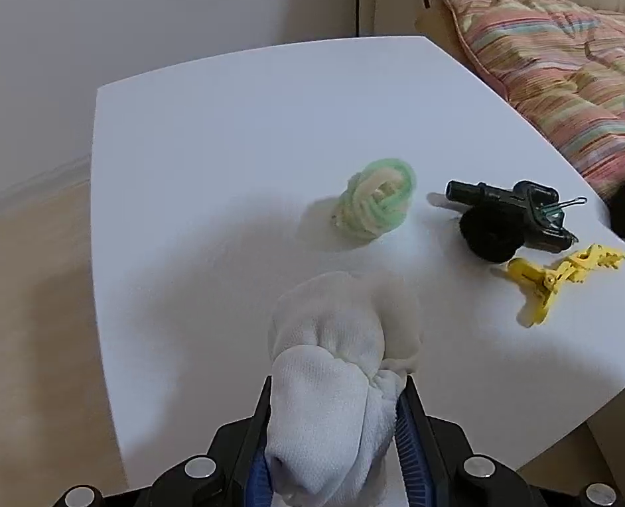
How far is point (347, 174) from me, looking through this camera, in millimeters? 249 millimeters
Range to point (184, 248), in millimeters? 210 millimeters
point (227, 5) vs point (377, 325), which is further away point (227, 5)
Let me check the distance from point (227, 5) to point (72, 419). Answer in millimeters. 884 millimeters
